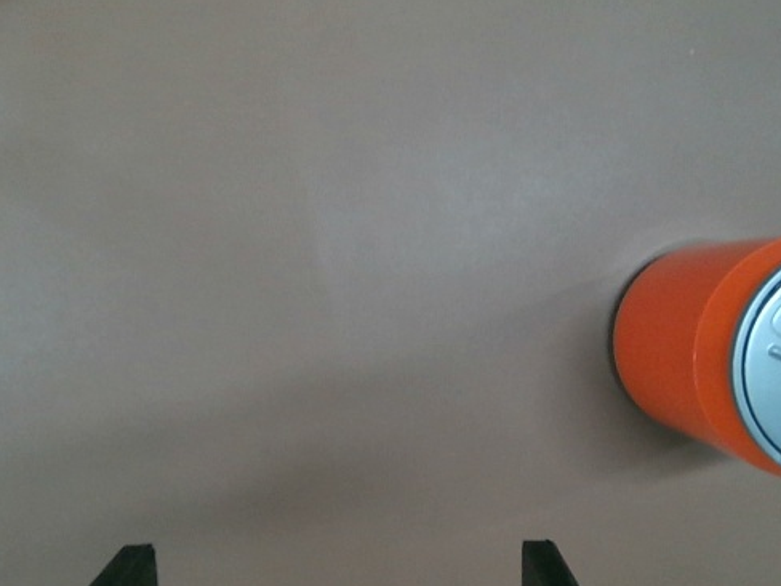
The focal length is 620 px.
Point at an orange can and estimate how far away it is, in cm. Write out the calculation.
Location: (752, 343)
Edges: (751, 240), (751, 463)
Span in pixels = 463 − 240 = 223 px
True span ≈ 15.9 cm
Depth = focal length × true span / span in pixels = 620 × 15.9 / 223 = 44.2 cm
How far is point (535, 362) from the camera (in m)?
0.61
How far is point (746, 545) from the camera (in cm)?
62.1
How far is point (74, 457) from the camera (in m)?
0.63
